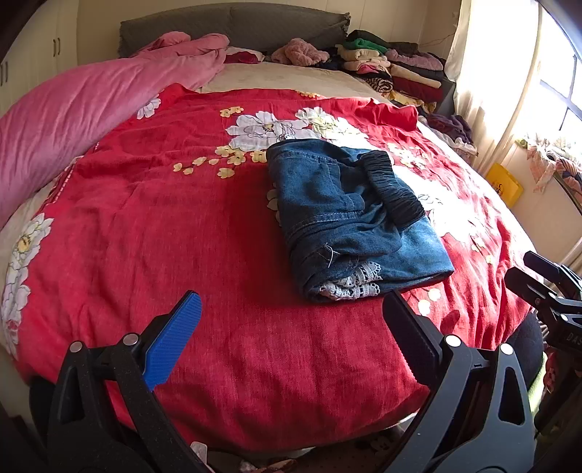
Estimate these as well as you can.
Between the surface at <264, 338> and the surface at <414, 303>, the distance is 14.7 centimeters.
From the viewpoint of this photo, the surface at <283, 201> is 19.6 centimeters away.
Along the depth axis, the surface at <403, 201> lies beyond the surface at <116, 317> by 5.1 centimeters.
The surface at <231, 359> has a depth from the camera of 14.3 centimeters.
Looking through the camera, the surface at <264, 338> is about 15.8 centimeters away.
